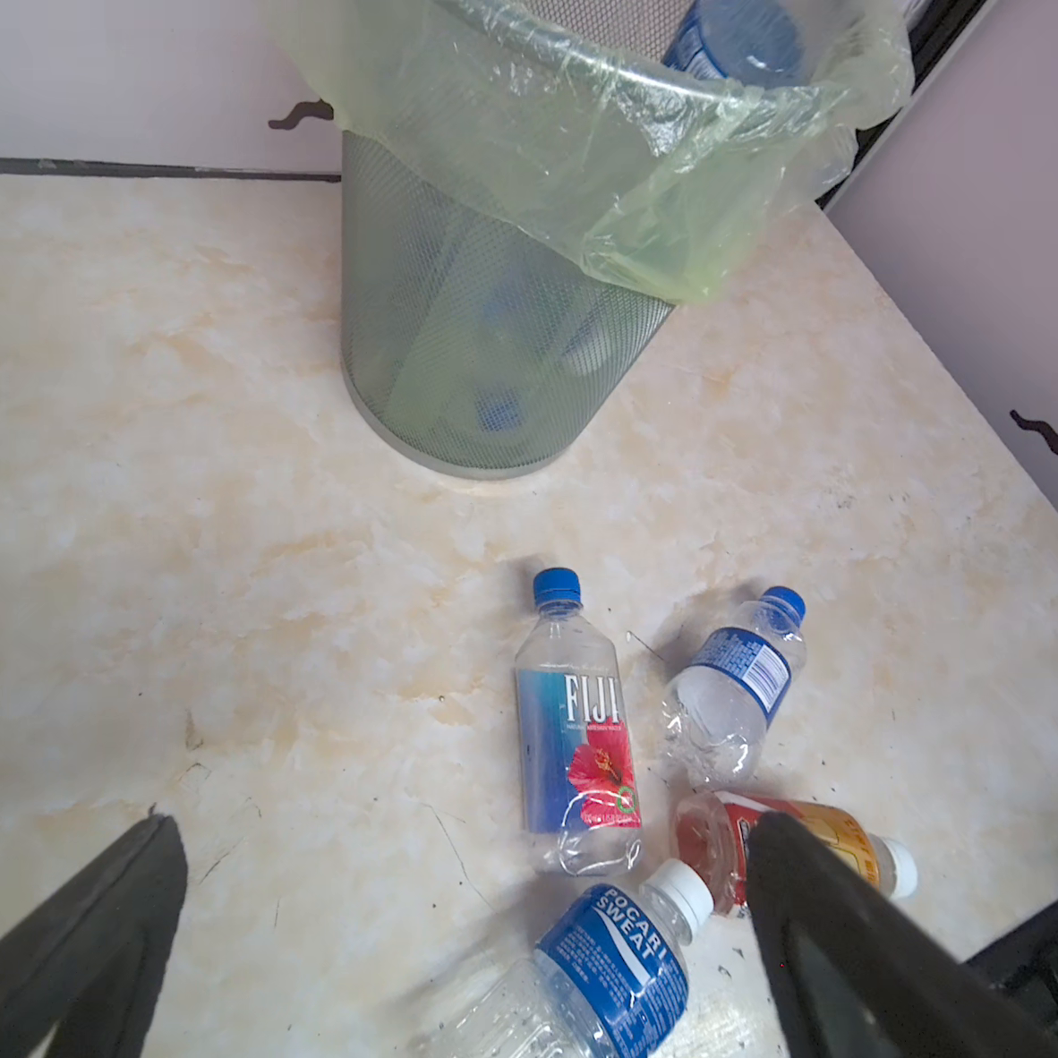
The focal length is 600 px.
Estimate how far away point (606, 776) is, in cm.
32.2
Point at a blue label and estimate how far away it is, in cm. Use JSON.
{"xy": [607, 945], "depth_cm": 28.1}
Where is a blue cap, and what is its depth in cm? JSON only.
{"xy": [553, 584], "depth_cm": 38.3}
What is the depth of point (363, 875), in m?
0.321
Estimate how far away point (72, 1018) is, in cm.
7.7
